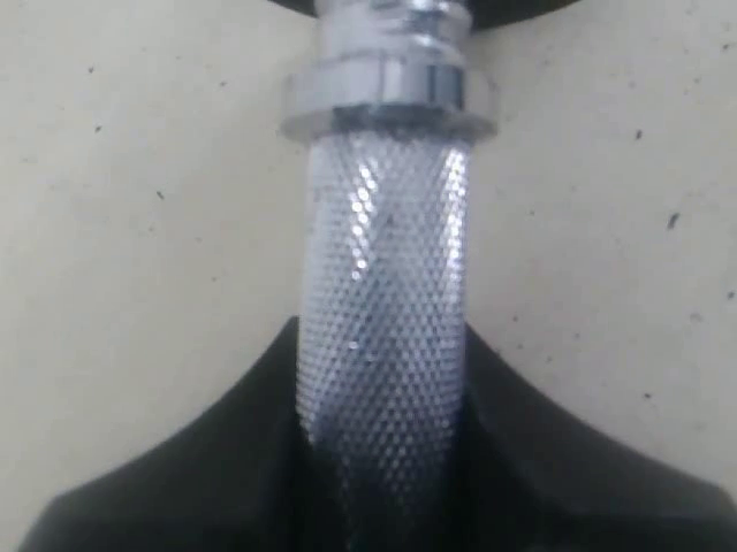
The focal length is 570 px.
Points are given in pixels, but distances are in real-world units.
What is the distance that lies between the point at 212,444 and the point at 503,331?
0.069 meters

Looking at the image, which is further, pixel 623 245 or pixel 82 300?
pixel 82 300

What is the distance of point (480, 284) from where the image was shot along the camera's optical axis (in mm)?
124

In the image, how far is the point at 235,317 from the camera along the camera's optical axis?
0.147m

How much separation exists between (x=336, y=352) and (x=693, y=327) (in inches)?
2.80

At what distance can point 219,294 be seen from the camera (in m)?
0.148

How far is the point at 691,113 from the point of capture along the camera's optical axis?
113mm

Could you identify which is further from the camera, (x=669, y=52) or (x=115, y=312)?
(x=115, y=312)

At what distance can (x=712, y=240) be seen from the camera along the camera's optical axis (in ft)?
0.361

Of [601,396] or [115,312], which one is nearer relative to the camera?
[601,396]

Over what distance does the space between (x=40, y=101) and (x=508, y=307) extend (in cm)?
14.9

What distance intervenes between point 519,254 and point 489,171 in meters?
0.020

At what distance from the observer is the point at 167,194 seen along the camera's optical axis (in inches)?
6.13

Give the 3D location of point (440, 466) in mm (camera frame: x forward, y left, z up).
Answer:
(88, -11, -33)

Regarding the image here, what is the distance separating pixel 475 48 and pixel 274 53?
5.2 cm

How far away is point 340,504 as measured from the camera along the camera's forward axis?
0.088 metres

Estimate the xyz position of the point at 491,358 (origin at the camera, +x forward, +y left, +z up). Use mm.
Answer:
(101, -22, -19)

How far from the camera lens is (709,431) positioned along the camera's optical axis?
108 millimetres

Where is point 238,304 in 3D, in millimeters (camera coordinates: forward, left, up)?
(146, 33, -14)

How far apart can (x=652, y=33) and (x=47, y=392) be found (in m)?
0.177

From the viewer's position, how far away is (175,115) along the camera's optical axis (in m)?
0.156
